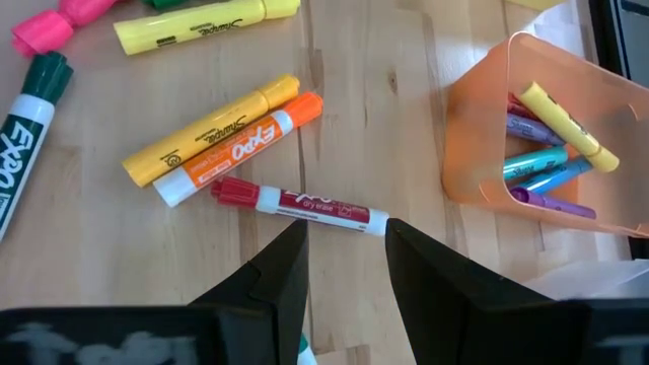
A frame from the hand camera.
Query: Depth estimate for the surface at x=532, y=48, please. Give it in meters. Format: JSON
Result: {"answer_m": 0.24}
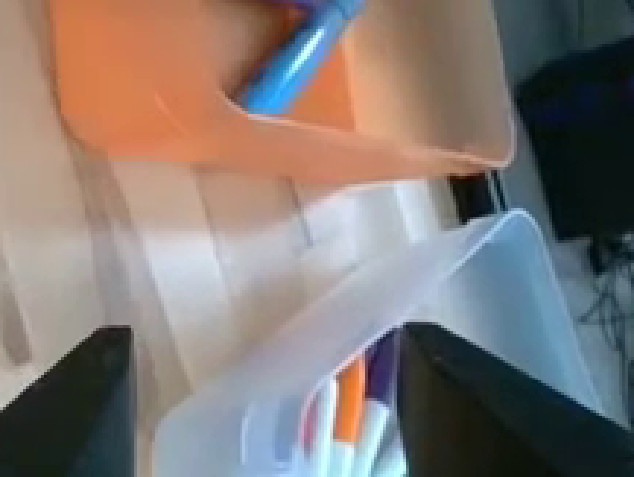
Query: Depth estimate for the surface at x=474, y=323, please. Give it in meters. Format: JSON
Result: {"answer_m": 0.42}
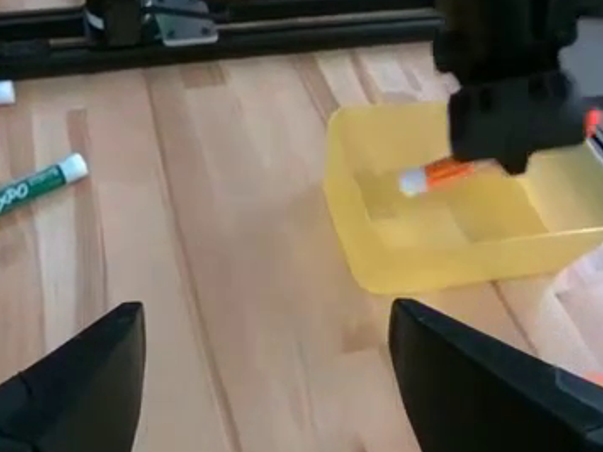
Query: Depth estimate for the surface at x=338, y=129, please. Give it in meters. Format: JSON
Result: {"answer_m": 0.40}
